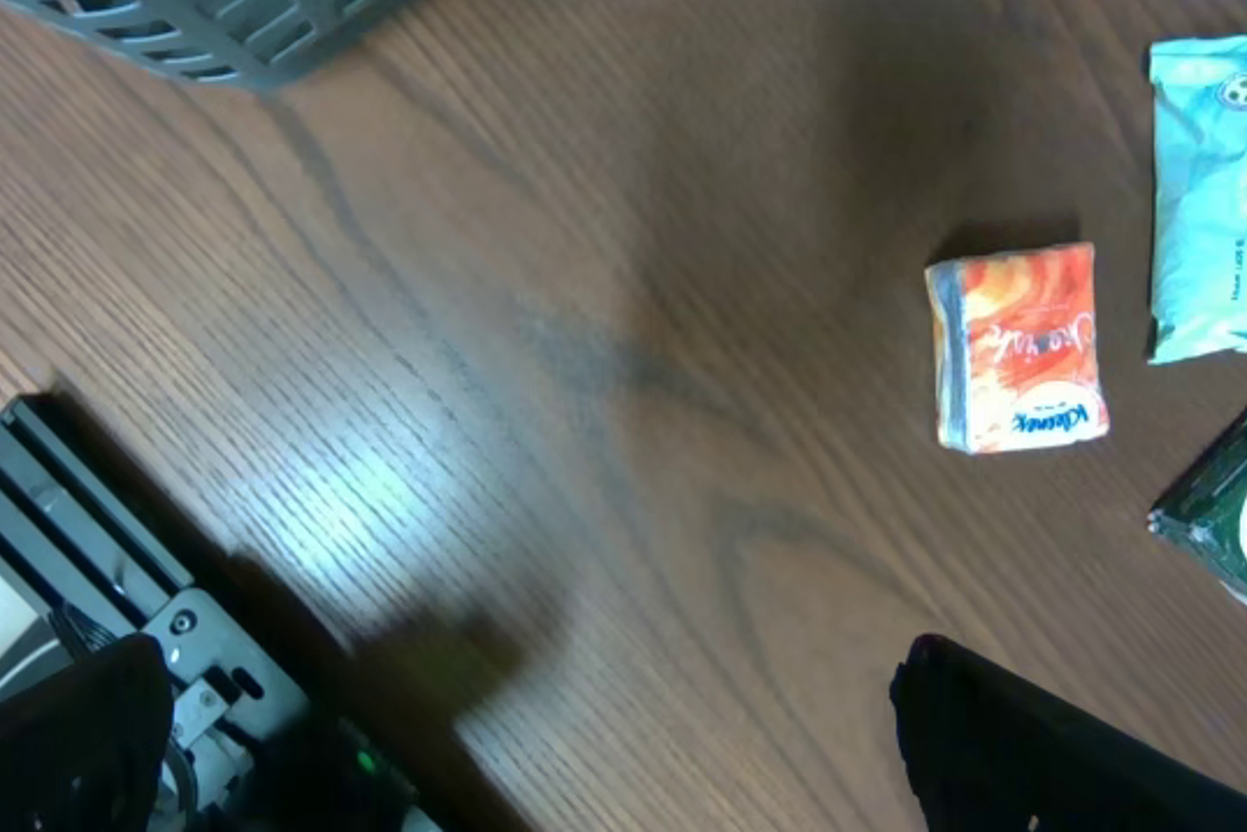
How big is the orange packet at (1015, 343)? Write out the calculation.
Real span ≈ 7.1 cm
Opposite edges: (1007, 253), (1025, 448)
Span in pixels = √((1025 - 1007)² + (448 - 253)²) = 196 px
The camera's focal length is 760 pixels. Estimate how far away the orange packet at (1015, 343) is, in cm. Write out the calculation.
Distance = focal length · real span / span in pixels = 760 · 7.1 / 196 = 27.5 cm
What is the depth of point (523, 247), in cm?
30.9
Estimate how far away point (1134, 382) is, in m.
0.301
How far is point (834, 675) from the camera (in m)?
0.315
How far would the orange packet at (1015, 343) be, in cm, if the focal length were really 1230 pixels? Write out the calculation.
Distance = focal length · real span / span in pixels = 1230 · 7.1 / 196 = 44.6 cm
